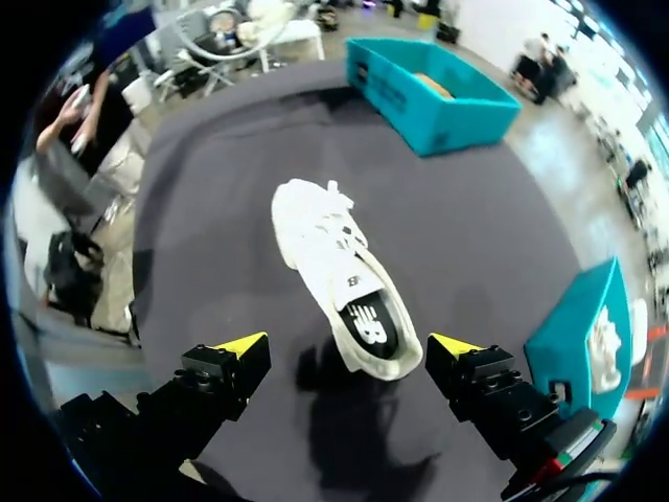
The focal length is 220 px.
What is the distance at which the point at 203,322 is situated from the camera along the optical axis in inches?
10.89

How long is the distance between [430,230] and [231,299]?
1.075ft

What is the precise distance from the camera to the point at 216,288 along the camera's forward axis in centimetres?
29.5

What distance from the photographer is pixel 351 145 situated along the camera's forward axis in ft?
1.284

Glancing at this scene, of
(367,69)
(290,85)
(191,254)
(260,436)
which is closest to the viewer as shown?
(260,436)

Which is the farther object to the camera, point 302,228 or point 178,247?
point 178,247

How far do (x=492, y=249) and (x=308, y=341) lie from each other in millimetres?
340

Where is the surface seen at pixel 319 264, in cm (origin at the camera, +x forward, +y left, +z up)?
(21.7, 2.9, -0.7)

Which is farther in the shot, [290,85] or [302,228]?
[290,85]

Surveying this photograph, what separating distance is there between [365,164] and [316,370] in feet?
1.139

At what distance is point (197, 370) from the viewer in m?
0.063

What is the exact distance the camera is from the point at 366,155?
1.260 ft

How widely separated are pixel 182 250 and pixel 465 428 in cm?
56.6

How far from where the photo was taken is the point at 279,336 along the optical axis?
27.9cm

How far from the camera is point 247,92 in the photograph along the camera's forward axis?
472mm

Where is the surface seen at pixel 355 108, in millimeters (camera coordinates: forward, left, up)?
(435, -16, 352)

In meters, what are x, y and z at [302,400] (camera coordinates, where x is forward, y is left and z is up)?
(0.251, 0.063, -0.195)

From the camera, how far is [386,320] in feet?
0.832

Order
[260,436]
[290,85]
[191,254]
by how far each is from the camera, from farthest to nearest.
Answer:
[290,85] > [191,254] > [260,436]

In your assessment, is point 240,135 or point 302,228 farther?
point 240,135

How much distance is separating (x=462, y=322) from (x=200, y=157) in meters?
0.616

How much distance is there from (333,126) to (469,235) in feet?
1.147

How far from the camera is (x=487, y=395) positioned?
5.2cm
